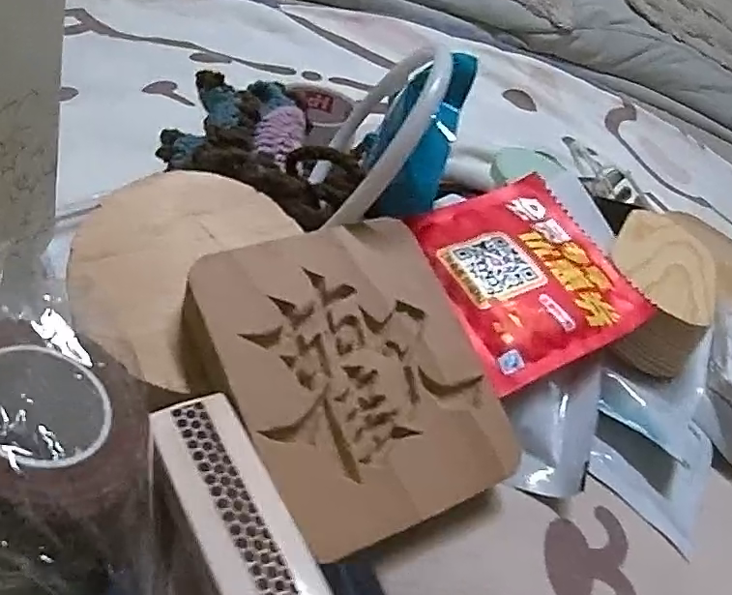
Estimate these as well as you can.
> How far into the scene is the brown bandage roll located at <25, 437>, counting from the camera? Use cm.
8.0cm.
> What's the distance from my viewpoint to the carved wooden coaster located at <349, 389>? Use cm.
13.3cm.
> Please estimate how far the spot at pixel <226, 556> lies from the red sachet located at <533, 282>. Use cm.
11.7cm.
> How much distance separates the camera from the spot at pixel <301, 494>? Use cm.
11.7cm.
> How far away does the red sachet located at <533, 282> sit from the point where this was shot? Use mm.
170mm.
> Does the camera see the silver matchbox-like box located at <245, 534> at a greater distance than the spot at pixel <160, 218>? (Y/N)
N.
